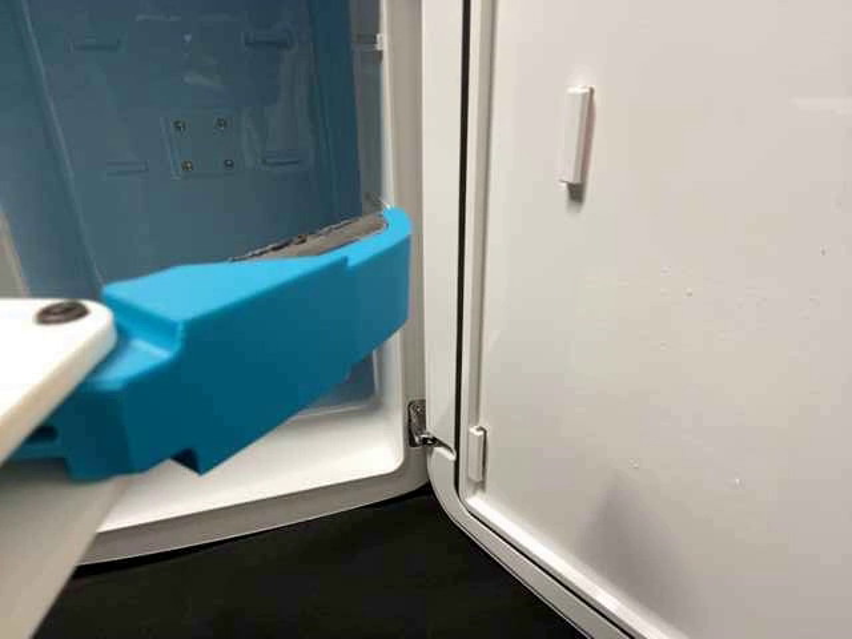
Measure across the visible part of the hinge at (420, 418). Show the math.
Real size ≈ 3.0 cm
Opposite edges: (419, 399), (423, 445)
Size in pixels = sqrt((423 - 419)^2 + (445 - 399)^2) = 46 px
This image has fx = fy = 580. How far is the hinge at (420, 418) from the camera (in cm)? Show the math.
Depth = focal length * real size / size in pixels = 580 * 3.0 / 46 = 37.8 cm
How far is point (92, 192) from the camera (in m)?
0.449
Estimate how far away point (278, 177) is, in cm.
47.8
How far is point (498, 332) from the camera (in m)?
0.285
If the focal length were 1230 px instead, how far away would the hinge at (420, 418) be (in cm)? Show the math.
Depth = focal length * real size / size in pixels = 1230 * 3.0 / 46 = 80.2 cm
